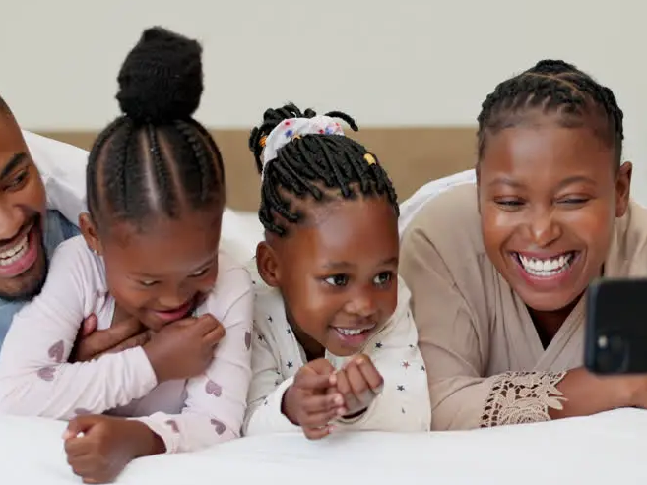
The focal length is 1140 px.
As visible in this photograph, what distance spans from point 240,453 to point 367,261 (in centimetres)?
28

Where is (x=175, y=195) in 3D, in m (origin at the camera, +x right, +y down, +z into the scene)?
(-0.17, -0.05, 1.29)

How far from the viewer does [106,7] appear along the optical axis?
2578 millimetres

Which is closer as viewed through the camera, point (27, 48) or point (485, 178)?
point (485, 178)

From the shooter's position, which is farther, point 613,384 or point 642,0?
point 642,0

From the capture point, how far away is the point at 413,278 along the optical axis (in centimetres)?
152

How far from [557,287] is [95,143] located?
0.59 meters

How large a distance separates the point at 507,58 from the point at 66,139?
1.03m

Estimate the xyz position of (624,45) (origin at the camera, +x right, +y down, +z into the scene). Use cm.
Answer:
(68, -45, 266)

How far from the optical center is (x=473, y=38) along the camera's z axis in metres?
2.63

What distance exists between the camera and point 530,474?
1159mm

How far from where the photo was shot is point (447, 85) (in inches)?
104

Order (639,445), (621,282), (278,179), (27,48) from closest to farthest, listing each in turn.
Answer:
(621,282)
(639,445)
(278,179)
(27,48)

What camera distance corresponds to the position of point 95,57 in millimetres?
2593

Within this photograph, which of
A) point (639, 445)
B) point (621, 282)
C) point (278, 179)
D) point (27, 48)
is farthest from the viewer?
point (27, 48)

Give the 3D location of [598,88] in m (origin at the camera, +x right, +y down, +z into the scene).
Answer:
(0.33, -0.19, 1.42)

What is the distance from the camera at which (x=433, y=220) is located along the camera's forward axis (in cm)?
158

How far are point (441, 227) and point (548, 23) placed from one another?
123 centimetres

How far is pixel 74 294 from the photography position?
1.40m

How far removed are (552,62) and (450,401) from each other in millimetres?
465

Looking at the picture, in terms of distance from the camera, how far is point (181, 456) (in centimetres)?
120

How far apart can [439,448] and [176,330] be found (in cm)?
35

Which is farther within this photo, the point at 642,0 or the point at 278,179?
the point at 642,0
